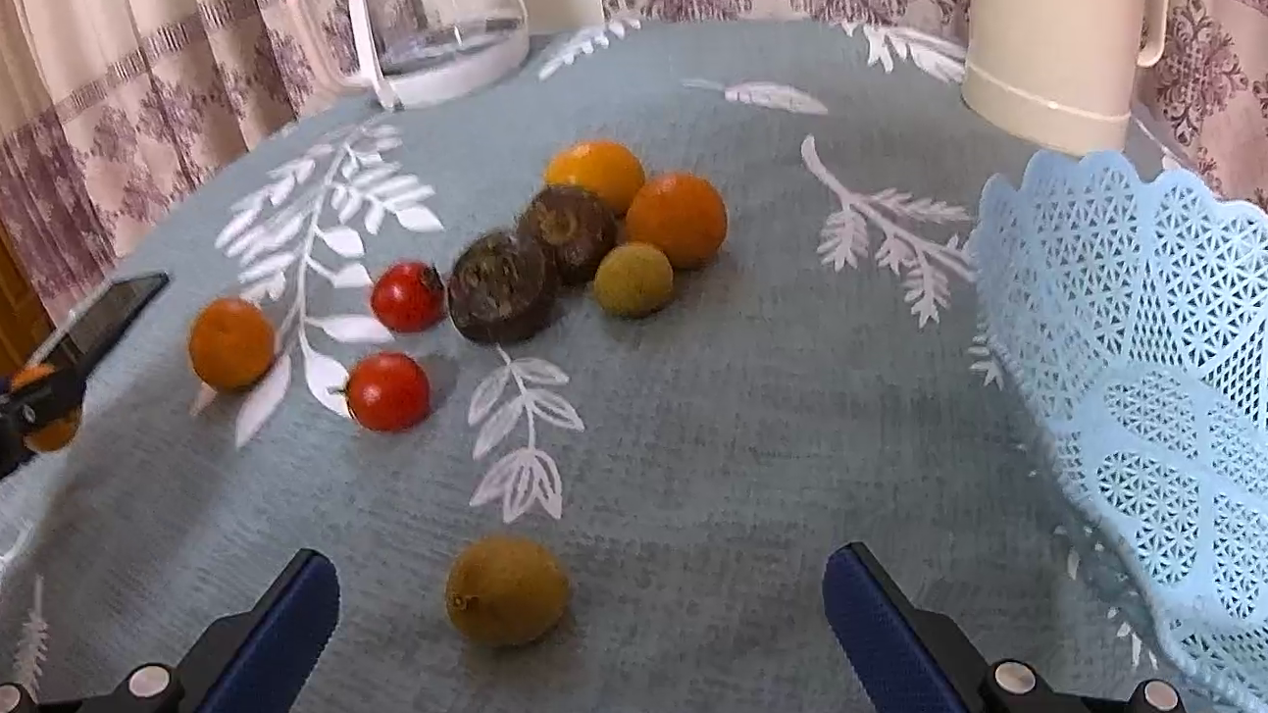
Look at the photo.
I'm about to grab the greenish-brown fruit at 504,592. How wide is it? about 2.9 cm
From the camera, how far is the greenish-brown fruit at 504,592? about 12.7 cm
